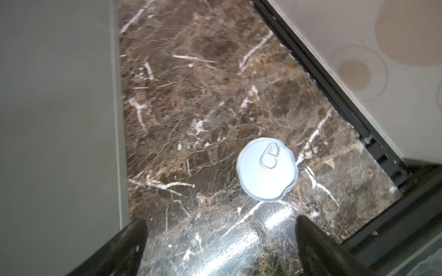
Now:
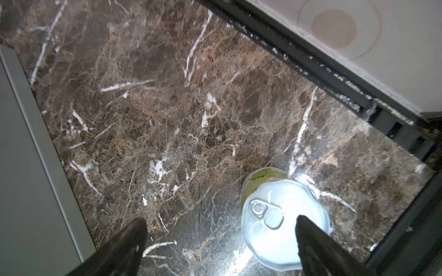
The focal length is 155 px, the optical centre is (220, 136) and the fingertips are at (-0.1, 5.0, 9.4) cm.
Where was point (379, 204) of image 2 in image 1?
[358, 206]
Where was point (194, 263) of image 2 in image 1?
[203, 207]
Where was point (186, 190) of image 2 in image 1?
[215, 149]
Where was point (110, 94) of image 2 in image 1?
[179, 60]
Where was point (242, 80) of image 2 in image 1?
[280, 84]
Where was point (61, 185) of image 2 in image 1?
[120, 112]
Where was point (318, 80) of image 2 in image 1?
[335, 105]
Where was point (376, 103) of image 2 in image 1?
[372, 136]
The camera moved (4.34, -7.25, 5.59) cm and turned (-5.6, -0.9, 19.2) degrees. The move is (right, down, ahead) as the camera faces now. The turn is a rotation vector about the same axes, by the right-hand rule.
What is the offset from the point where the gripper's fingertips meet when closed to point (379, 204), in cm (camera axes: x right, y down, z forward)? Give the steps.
Same point in image 1: (358, 206)
Lens distortion: small
Without the rotation = (358, 206) rotated by (5.6, 0.9, -19.2) degrees = (372, 141)
Parallax in y = 141 - 204 = -63 px
Pixels from centre = 141 - 136 = 5 px
Depth = (focal length × move down - pixels from centre × move ahead) / parallax = (155 × (-7.25) - 5 × 5.59) / (-63) = (-1123.75 - 27.95) / (-63) = -1151.7 / (-63) = 18.3 cm
Right of the camera ≈ 18.8 cm
Down from the camera ≈ 7.5 cm
From the fingertips = (right, down, depth) - fingertips = (18.8, 7.5, 18.3) - (-0.1, 5.0, 9.4) = (18.9, 2.5, 8.9) cm
Is that point where the fingertips would close? no
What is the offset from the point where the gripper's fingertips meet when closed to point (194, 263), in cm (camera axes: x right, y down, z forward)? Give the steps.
Same point in image 1: (203, 207)
Lens distortion: small
Without the rotation = (203, 207) rotated by (5.6, 0.9, -19.2) degrees = (227, 191)
Parallax in y = 191 - 263 = -72 px
Pixels from centre = 191 - 136 = 55 px
Depth = (focal length × move down - pixels from centre × move ahead) / parallax = (155 × (-7.25) - 55 × 5.59) / (-72) = (-1123.75 - 307.45) / (-72) = -1431.2 / (-72) = 19.9 cm
Right of the camera ≈ -3.5 cm
Down from the camera ≈ 15.3 cm
From the fingertips = (right, down, depth) - fingertips = (-3.5, 15.3, 19.9) - (-0.1, 5.0, 9.4) = (-3.4, 10.3, 10.5) cm
Is that point where the fingertips would close? no
